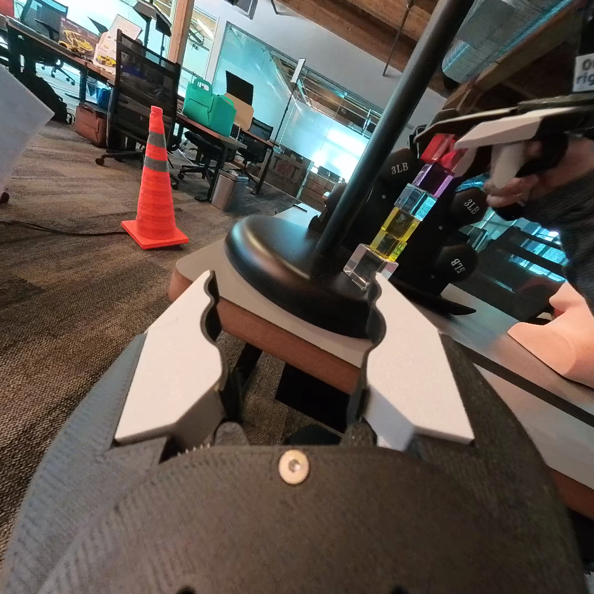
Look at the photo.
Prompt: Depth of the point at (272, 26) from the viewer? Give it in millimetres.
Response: It's roughly 4903 mm from the lens.

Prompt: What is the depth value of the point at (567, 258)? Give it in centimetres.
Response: The camera is 32.2 cm from the point at (567, 258).

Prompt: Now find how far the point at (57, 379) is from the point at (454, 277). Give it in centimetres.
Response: That's roughly 107.3 cm.

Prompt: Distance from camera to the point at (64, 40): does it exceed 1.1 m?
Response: yes

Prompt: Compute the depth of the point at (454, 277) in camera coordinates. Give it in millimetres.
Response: Roughly 488 mm from the viewpoint.

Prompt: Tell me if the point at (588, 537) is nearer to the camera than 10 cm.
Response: no

